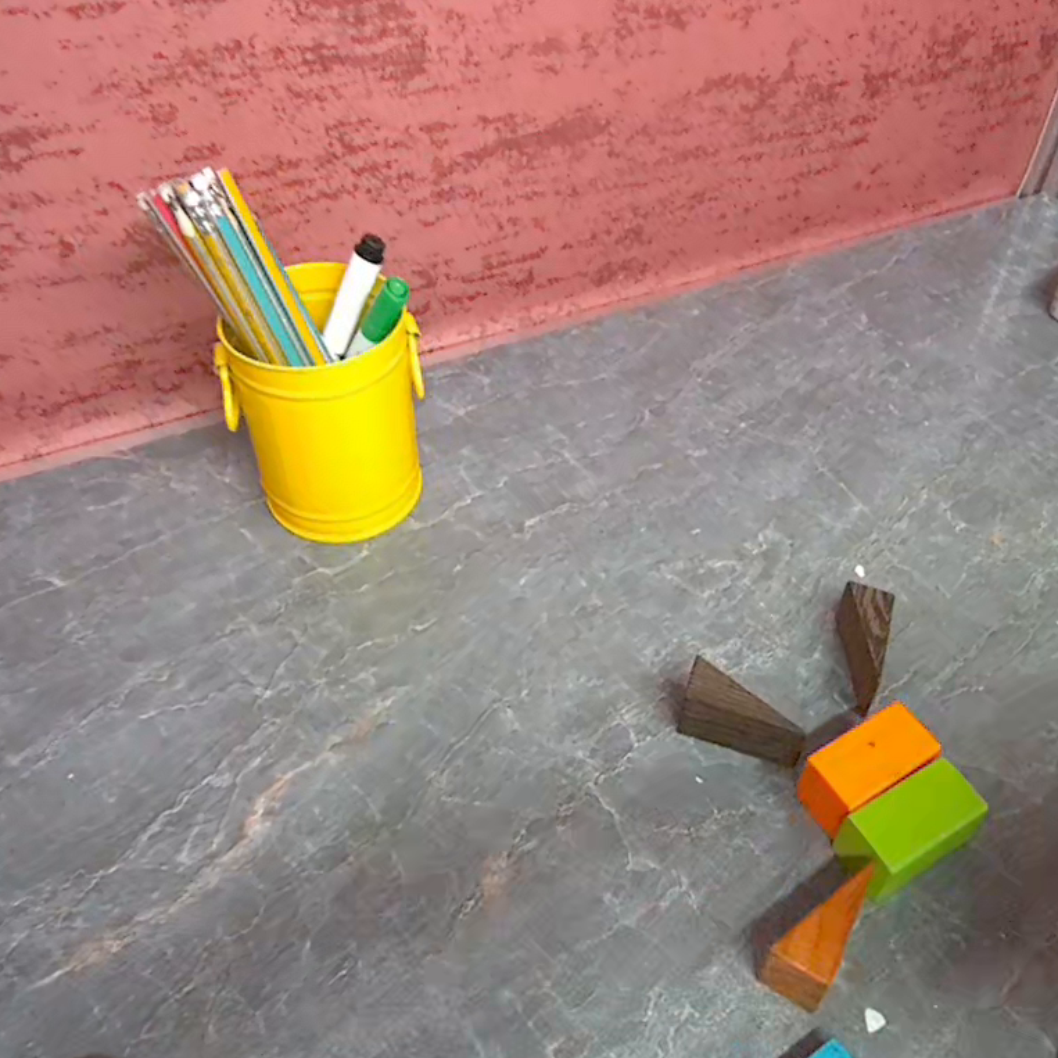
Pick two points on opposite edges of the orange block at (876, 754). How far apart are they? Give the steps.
Physical size: about 6.8 cm
Edges: (804, 807), (920, 722)
Size in pixels = sqrt((920 - 804)^2 + (807 - 722)^2) = 144 px
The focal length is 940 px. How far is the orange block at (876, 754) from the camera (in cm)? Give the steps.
Depth = focal length * physical size / size in pixels = 940 * 6.8 / 144 = 44.4 cm
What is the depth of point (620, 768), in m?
0.455
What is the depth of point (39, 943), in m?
0.387
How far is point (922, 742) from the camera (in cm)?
43.9
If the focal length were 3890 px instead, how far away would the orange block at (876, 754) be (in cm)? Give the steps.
Depth = focal length * physical size / size in pixels = 3890 * 6.8 / 144 = 183.7 cm
